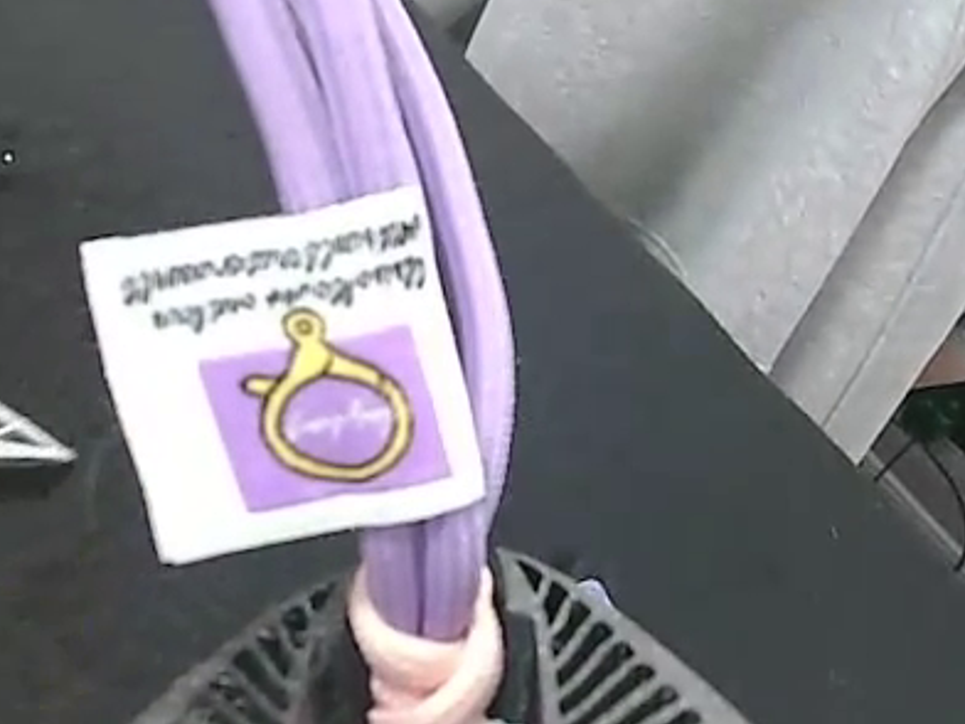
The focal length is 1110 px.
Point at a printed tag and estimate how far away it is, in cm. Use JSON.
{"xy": [279, 348], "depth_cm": 10.0}
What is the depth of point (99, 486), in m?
0.347
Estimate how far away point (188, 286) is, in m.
0.099
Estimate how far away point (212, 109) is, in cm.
46.1
